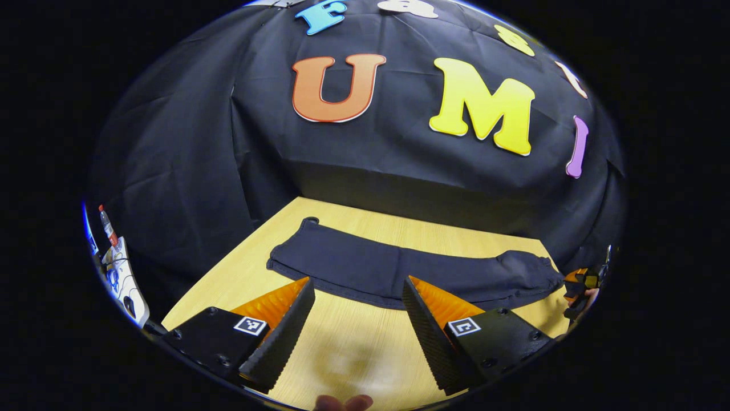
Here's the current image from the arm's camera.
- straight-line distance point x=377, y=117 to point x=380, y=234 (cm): 41.4
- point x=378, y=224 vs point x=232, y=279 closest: point x=232, y=279
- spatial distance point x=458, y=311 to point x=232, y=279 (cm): 46.2
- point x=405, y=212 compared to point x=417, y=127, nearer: point x=417, y=127
